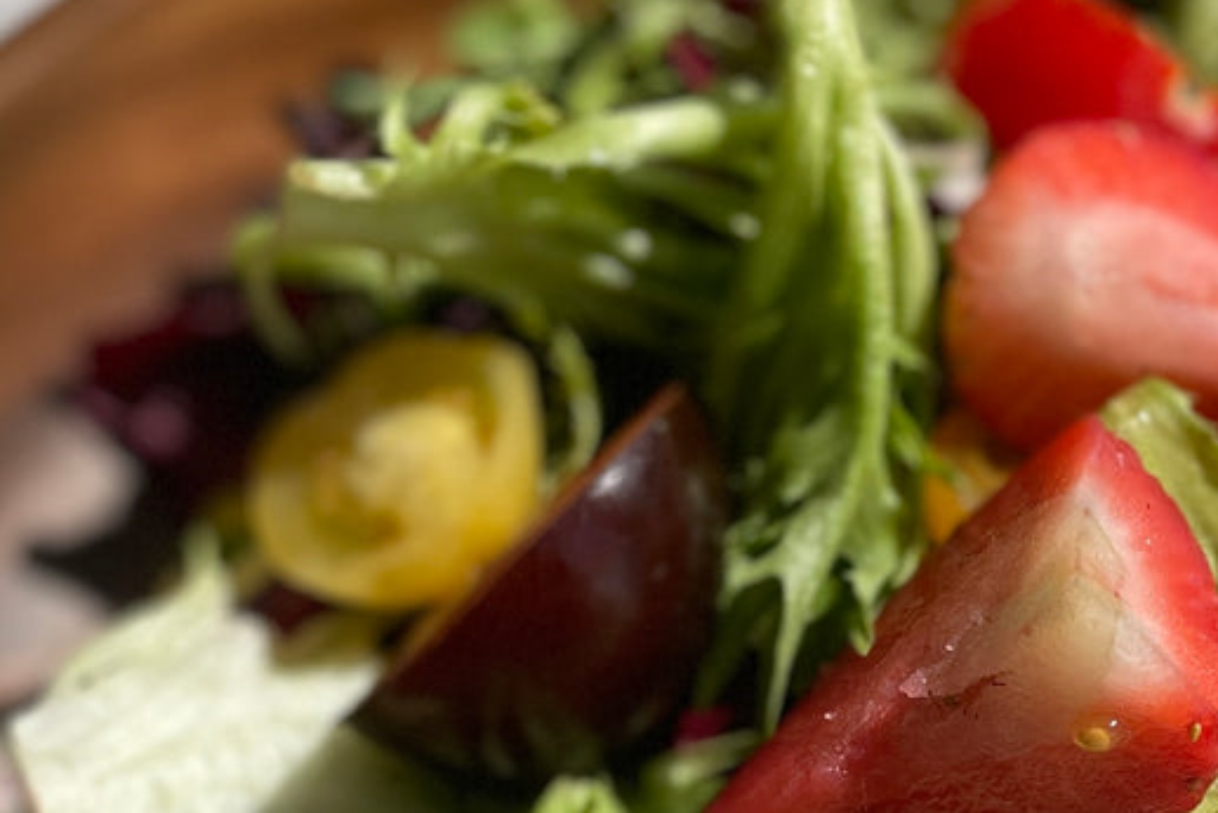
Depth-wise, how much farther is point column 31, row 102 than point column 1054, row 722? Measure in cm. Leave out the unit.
5.7
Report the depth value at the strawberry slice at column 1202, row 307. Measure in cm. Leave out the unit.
29.5
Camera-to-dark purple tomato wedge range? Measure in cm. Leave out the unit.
29.0
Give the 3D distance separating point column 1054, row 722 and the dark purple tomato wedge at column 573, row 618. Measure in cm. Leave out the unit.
4.4
